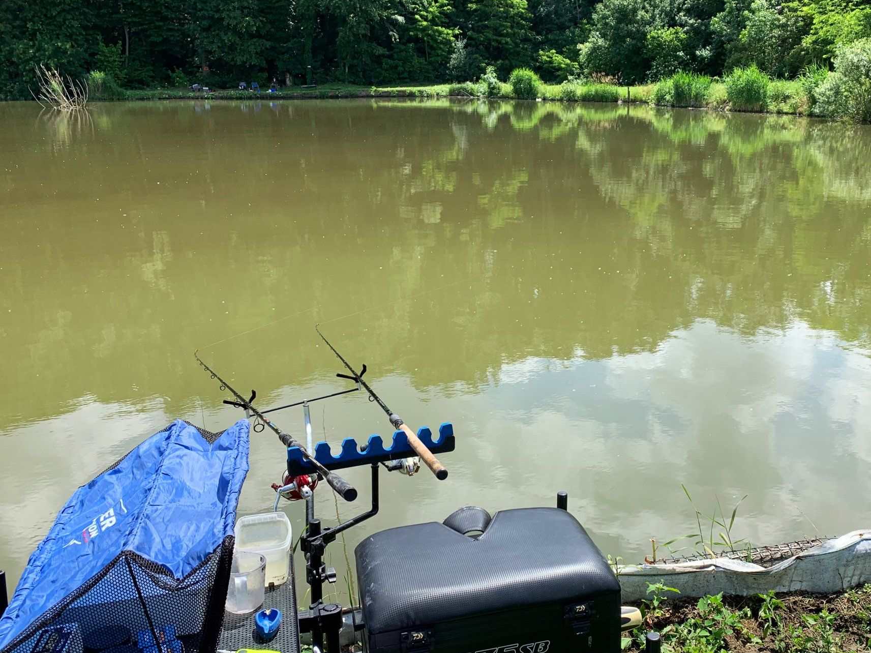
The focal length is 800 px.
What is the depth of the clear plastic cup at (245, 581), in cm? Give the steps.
Endpoints: (251, 552), (242, 614)
Physical span ≈ 16.5 cm
Span in pixels = √((251 - 242)² + (614 - 552)²) = 63 px
Distance from the camera = focal length × physical span / span in pixels = 800 × 16.5 / 63 = 209.5 cm
